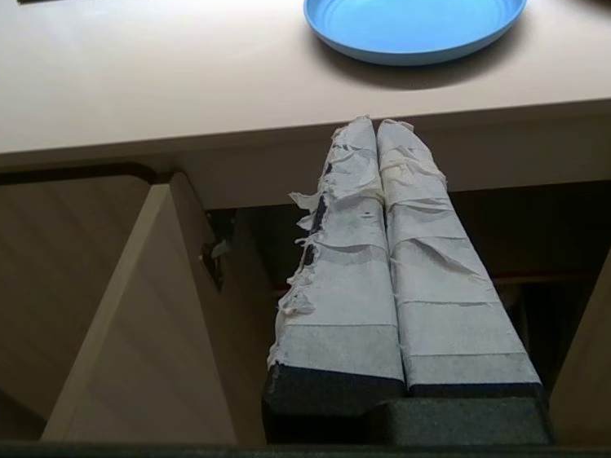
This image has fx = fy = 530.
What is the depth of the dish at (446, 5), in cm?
47.0
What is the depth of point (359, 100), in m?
0.420
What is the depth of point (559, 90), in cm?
39.6
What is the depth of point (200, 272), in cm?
48.6
